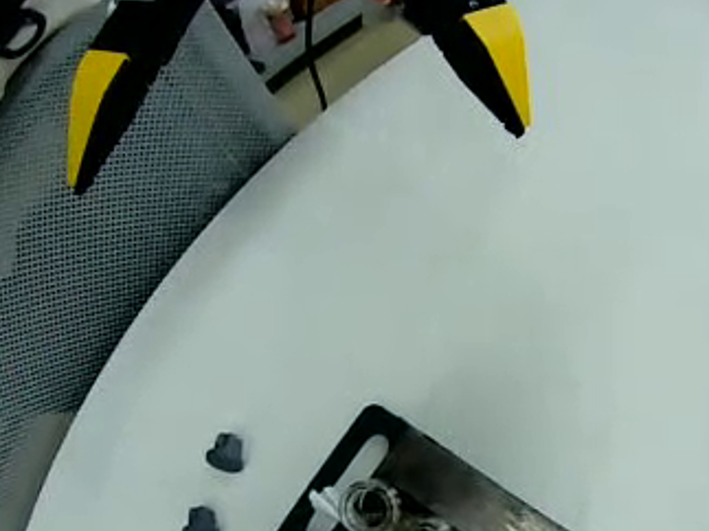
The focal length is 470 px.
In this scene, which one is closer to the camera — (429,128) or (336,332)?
(336,332)

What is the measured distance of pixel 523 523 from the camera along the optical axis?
12.8cm

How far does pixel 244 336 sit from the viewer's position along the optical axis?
0.241m

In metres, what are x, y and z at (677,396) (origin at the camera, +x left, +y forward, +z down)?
(-0.148, 0.171, 0.056)

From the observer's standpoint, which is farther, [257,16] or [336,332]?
[257,16]

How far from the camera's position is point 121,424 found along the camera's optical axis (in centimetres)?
23.7

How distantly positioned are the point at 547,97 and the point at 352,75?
1273 millimetres

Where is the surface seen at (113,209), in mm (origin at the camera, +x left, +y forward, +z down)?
(160, 278, -45)

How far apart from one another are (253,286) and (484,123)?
16.9 centimetres

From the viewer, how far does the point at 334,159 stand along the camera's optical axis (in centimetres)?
28.9

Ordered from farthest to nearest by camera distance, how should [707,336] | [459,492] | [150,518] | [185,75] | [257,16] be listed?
1. [257,16]
2. [185,75]
3. [150,518]
4. [707,336]
5. [459,492]

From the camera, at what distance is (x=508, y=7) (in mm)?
144

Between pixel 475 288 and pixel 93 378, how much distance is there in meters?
0.265

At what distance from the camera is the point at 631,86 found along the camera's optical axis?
27.8 cm

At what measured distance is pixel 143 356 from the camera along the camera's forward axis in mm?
254

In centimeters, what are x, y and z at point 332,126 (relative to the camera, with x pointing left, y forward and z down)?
(1.8, 30.7, -9.4)

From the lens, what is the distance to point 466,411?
0.635 feet

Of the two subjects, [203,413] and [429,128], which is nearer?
[203,413]

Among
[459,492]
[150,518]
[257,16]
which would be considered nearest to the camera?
[459,492]

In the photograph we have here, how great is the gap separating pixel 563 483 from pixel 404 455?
7.8cm

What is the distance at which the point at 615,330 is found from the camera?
195 mm

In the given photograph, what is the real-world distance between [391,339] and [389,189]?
9.1 centimetres

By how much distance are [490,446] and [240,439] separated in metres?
0.121
